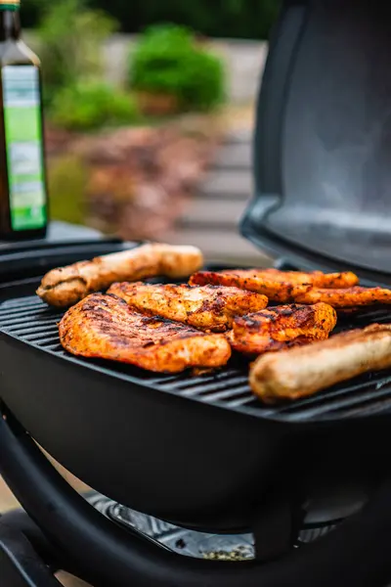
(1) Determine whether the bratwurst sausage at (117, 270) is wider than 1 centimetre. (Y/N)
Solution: Y
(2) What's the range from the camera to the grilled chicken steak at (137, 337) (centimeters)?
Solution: 113.4 centimetres
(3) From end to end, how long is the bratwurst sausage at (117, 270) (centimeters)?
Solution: 16.3 centimetres
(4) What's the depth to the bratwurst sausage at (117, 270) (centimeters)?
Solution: 120.8 centimetres
